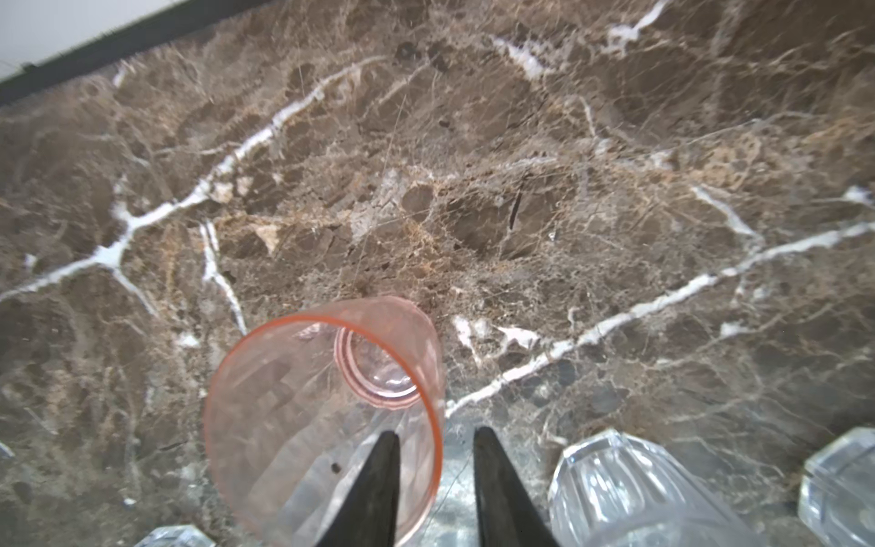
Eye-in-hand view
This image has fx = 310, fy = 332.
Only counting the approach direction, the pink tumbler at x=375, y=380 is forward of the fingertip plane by 6.4 cm.
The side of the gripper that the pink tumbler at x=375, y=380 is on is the left.
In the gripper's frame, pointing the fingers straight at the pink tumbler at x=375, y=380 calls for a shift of 3.3 cm left and 3.9 cm down.
